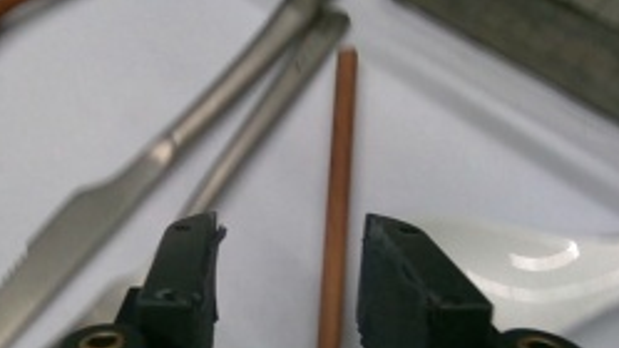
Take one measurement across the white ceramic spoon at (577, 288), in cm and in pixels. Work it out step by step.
Real size: about 2.6 cm
Edges: (577, 327), (579, 237)
Size in pixels = sqrt((579 - 577)^2 + (327 - 237)^2) = 90 px
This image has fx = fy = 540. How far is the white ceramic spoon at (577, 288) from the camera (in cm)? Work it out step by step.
Distance from the camera = focal length * real size / size in pixels = 540 * 2.6 / 90 = 15.6 cm
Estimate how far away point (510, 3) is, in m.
0.178
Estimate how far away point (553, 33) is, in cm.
17.4
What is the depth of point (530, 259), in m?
0.152
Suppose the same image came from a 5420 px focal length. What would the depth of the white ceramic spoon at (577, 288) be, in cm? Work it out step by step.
Distance from the camera = focal length * real size / size in pixels = 5420 * 2.6 / 90 = 156.6 cm
